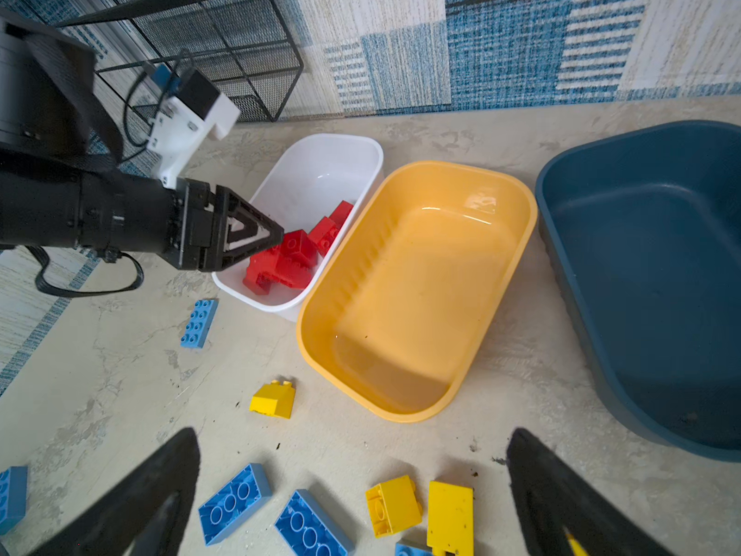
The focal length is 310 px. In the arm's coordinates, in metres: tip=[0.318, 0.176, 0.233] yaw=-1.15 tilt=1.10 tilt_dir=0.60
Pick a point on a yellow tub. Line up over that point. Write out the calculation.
Yellow tub: at (419, 298)
Where the gripper would land: (431, 482)
Offset right in the image ≈ 0.009 m (measured parallel to the ground, though from here the point appears left of the landing spot)
Offset up in the image ≈ 0.162 m
Image right, in the arm's axes = (cos(yaw), sin(yaw)) = (cos(-1.15), sin(-1.15)) = (0.408, -0.913)
Image up, in the arm's axes = (-sin(yaw), cos(yaw)) = (0.913, 0.408)
Move = offset right × image right + offset up × image up = 0.009 × (0.408, -0.913) + 0.162 × (0.913, 0.408) = (0.152, 0.058) m
Target = tip + move = (0.318, 0.176) + (0.152, 0.058) = (0.470, 0.234) m
Distance to move = √(0.152² + 0.058²) = 0.163 m
Lined up before moving (within 0.02 m)? 0.163 ≥ 0.02, so no
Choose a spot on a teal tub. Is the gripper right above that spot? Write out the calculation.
Teal tub: at (684, 264)
Where the gripper would land: (431, 482)
Offset right in the image ≈ 0.240 m
Offset up in the image ≈ 0.148 m
Image right, in the arm's axes = (cos(yaw), sin(yaw)) = (cos(-1.15), sin(-1.15)) = (0.408, -0.913)
Image up, in the arm's axes = (-sin(yaw), cos(yaw)) = (0.913, 0.408)
Move = offset right × image right + offset up × image up = 0.240 × (0.408, -0.913) + 0.148 × (0.913, 0.408) = (0.233, -0.159) m
Target = tip + move = (0.318, 0.176) + (0.233, -0.159) = (0.551, 0.017) m
Distance to move = √(0.233² + (-0.159)²) = 0.282 m
Lined up (within 0.02 m)? 0.282 ≥ 0.02, so no
